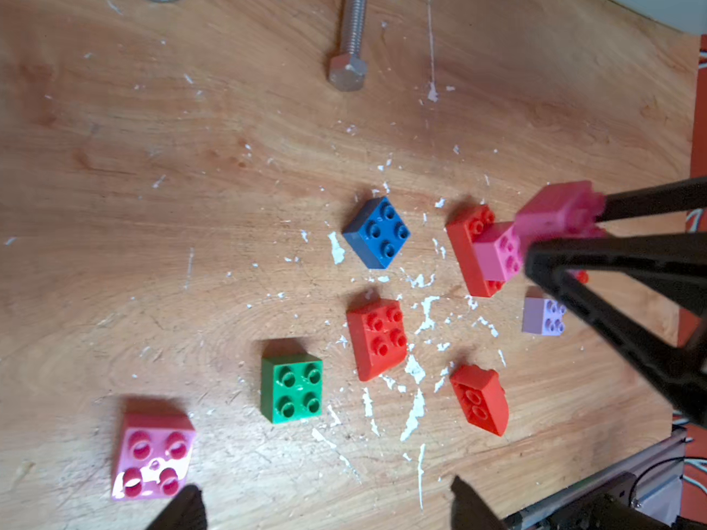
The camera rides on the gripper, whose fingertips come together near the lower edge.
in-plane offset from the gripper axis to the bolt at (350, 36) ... Right 0.02 m, up 0.12 m.
